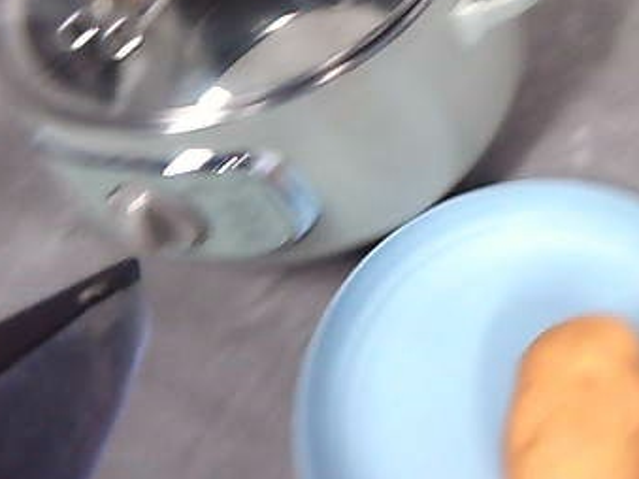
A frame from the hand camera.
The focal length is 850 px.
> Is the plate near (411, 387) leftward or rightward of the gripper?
Left.
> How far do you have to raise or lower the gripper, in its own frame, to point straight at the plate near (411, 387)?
Down 17.6cm.
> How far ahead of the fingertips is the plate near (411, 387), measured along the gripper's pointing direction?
About 19.4cm.
